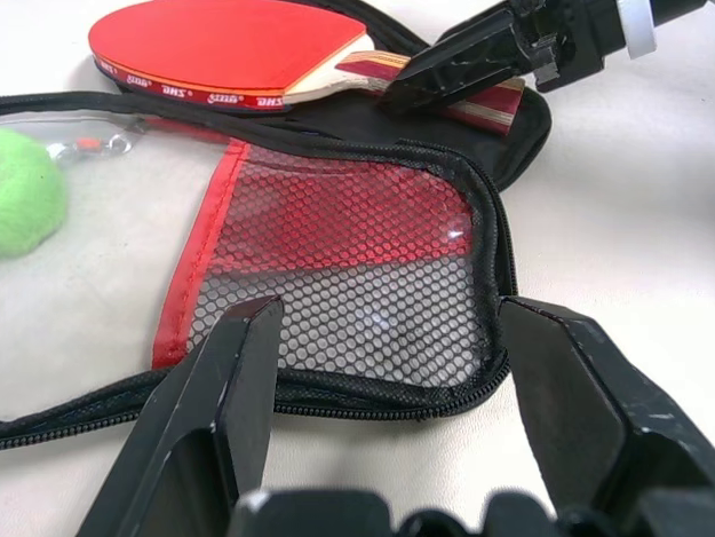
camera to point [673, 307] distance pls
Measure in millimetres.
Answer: 172
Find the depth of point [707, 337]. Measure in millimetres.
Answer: 164
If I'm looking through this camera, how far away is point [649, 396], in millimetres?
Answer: 64
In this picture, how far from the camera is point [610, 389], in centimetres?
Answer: 6.5
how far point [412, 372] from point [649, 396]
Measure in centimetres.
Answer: 8.0
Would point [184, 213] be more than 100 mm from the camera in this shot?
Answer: yes
